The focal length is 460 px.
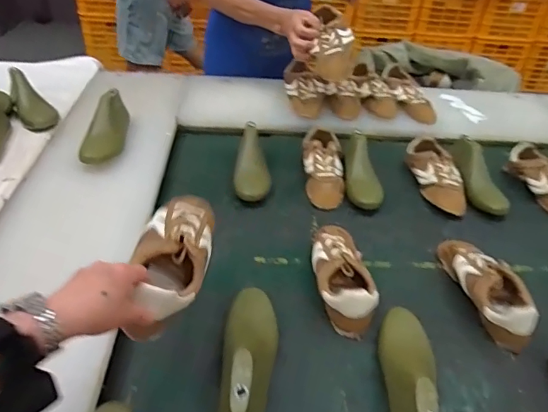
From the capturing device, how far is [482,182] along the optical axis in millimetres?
956

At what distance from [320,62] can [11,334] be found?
0.81 meters

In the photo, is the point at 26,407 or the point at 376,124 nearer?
the point at 26,407

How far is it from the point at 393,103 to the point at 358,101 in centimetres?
8.7

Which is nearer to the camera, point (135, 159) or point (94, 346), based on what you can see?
point (94, 346)

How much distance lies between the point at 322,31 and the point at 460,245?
0.54 metres

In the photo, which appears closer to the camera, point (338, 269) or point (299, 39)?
point (338, 269)

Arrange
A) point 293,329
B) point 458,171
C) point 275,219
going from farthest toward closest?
1. point 458,171
2. point 275,219
3. point 293,329

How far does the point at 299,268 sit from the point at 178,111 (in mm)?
524

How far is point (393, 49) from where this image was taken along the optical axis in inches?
66.49

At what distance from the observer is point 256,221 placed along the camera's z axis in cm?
87.8

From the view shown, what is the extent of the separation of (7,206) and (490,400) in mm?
812

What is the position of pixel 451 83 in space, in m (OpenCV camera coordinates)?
(0.623, -0.428, 1.592)

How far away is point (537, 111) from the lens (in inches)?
48.75

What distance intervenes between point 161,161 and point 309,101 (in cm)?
41.5

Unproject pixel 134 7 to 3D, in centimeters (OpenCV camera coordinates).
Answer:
(-65.2, -92.7, 214.1)

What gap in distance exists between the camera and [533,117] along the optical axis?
1217 mm

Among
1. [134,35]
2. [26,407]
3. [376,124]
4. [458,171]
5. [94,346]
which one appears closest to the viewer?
[26,407]

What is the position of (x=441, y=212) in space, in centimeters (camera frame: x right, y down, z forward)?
(34.4, 1.3, 93.5)

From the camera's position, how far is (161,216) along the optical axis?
58.5 cm

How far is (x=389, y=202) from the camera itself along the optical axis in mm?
939

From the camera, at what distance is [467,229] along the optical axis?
0.91 meters

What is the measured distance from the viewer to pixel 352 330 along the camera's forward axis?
0.68 metres
